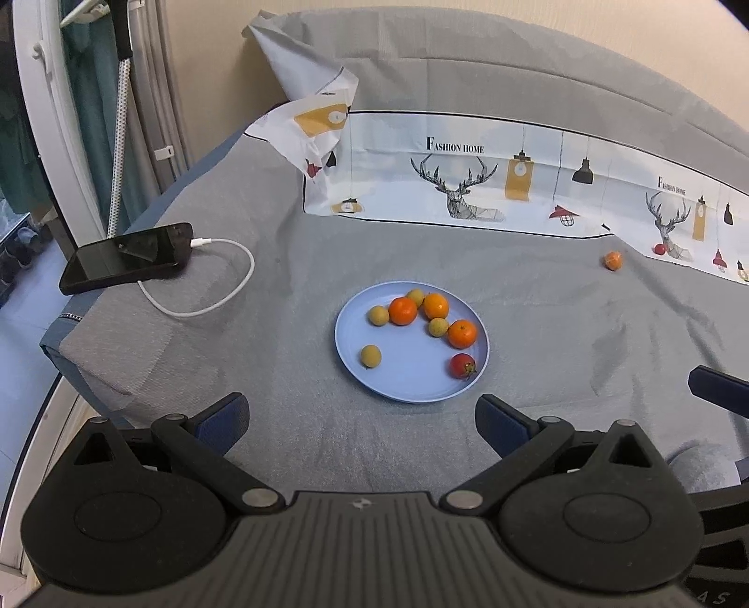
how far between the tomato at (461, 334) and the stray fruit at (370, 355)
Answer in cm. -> My estimate is 11.9 cm.
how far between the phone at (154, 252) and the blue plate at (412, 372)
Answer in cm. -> My estimate is 32.1 cm.
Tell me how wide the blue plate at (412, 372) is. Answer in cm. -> About 19.5 cm.
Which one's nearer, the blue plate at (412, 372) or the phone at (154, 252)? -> the phone
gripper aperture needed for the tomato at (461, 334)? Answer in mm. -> About 39 mm.
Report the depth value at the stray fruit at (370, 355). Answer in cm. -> Roughly 40.9 cm.
